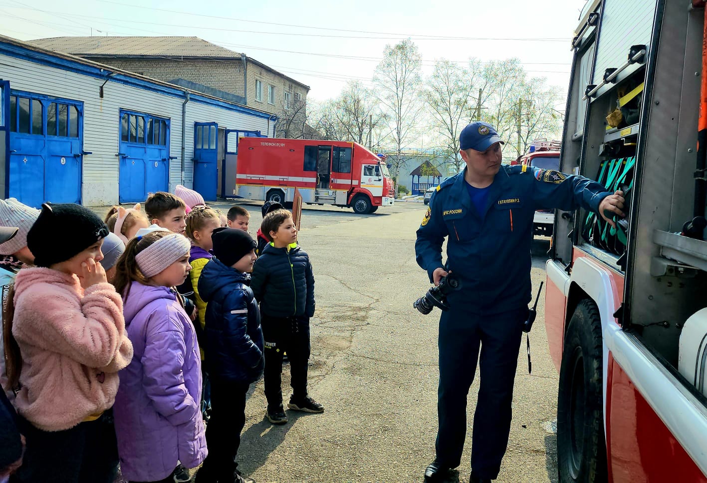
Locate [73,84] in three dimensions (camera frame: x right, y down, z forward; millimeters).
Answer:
(-8959, -5021, 18281)

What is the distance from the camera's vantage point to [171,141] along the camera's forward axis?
79.9ft

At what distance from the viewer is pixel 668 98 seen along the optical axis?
6.68 feet

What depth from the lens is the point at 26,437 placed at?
208 centimetres

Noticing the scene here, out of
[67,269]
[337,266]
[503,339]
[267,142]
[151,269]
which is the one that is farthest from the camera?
[267,142]

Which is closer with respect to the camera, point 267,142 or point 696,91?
point 696,91

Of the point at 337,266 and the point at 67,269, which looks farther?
the point at 337,266

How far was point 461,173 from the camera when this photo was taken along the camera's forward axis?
3.47 metres

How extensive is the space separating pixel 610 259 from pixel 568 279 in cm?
66

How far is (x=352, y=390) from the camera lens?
4.57 metres

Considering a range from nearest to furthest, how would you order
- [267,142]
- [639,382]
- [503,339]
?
[639,382]
[503,339]
[267,142]

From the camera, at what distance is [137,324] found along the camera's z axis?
247 cm

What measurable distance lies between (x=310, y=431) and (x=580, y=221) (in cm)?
224

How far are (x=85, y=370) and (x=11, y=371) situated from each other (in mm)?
242

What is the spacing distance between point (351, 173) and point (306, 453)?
22422 millimetres

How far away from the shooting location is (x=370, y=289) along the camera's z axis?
338 inches

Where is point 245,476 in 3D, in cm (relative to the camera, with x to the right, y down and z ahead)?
(-62, 134, 327)

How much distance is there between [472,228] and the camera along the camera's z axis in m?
3.22

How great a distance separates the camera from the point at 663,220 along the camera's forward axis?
2041 millimetres

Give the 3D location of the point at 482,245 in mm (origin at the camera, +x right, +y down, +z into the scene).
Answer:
(711, 25, 3158)

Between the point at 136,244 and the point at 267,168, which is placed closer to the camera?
the point at 136,244

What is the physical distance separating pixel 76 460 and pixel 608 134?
312cm

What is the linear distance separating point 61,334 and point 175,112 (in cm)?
2407
